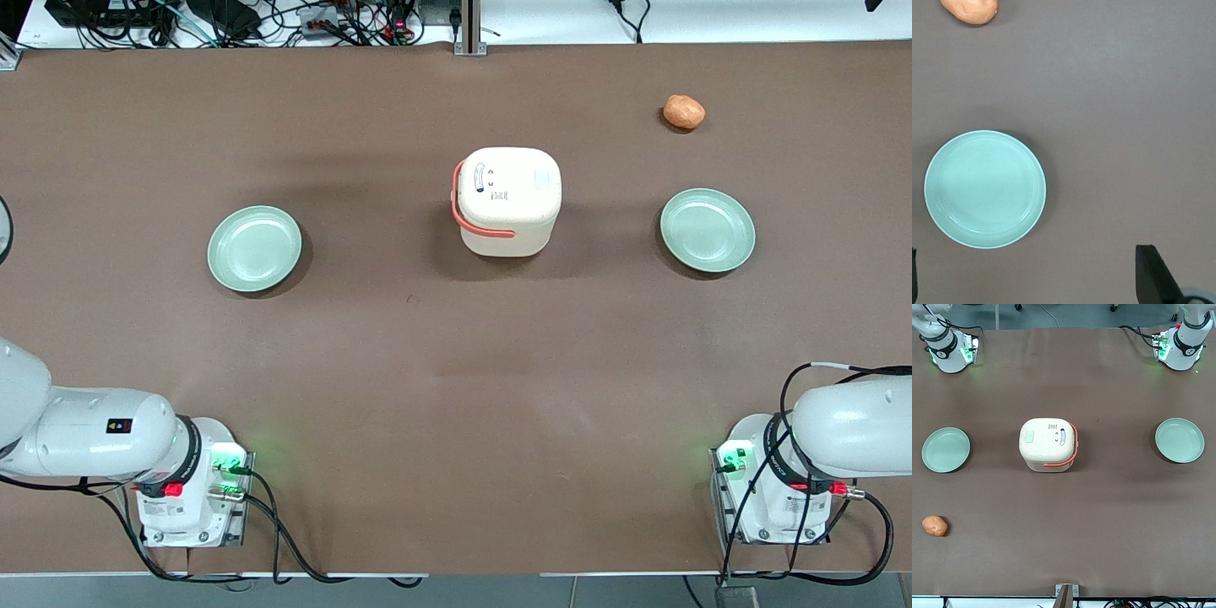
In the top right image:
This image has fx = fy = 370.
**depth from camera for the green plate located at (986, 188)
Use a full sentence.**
From the look of it, the green plate located at (986, 188) is 62.2 cm from the camera.

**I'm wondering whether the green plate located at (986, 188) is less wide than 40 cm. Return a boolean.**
true

